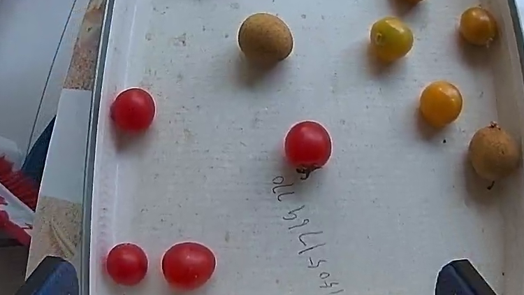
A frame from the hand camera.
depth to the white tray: 8 in
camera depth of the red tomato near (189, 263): 7 in
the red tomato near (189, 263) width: 1 in
